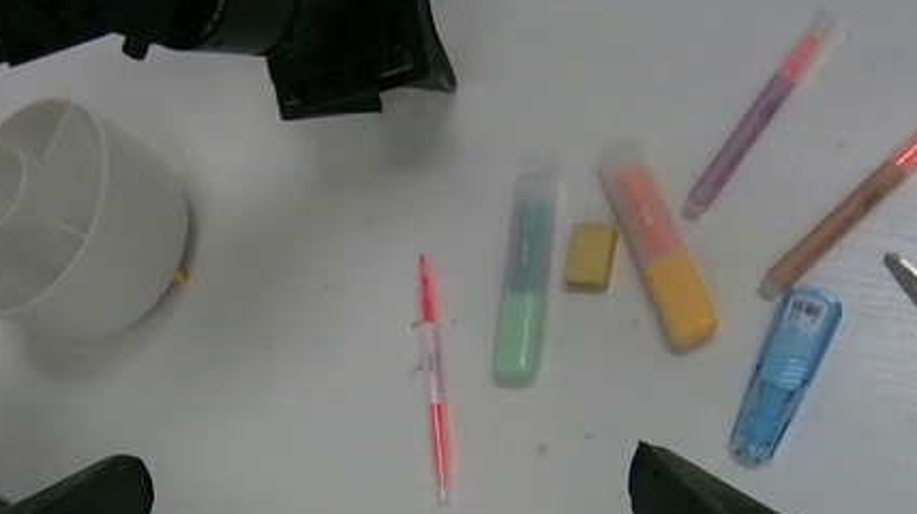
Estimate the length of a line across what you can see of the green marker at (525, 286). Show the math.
Actual span ≈ 12.4 cm
Edge pixels: (514, 387), (538, 170)
Span in the image = √((538 − 514)² + (387 − 170)²) = 218 px
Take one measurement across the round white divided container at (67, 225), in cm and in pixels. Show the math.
Actual span ≈ 13.5 cm
Edge pixels: (21, 322), (118, 128)
Span in the image = √((118 − 21)² + (322 − 128)²) = 217 px
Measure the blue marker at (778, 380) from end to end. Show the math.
Actual span ≈ 8.8 cm
Edge pixels: (742, 463), (819, 289)
Span in the image = √((819 − 742)² + (463 − 289)²) = 190 px
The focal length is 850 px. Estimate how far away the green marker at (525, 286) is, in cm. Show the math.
Depth = focal length × actual span / span in the image = 850 × 12.4 / 218 = 48.3 cm
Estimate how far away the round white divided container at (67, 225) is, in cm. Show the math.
Depth = focal length × actual span / span in the image = 850 × 13.5 / 217 = 52.9 cm
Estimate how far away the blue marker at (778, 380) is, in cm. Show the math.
Depth = focal length × actual span / span in the image = 850 × 8.8 / 190 = 39.4 cm
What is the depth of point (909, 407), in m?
0.372
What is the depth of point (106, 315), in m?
0.547
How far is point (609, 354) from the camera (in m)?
0.438
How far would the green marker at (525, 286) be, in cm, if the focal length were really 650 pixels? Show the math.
Depth = focal length × actual span / span in the image = 650 × 12.4 / 218 = 37.0 cm
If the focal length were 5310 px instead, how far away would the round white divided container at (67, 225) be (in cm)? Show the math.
Depth = focal length × actual span / span in the image = 5310 × 13.5 / 217 = 330.3 cm
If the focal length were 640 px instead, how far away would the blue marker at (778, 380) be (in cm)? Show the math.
Depth = focal length × actual span / span in the image = 640 × 8.8 / 190 = 29.6 cm
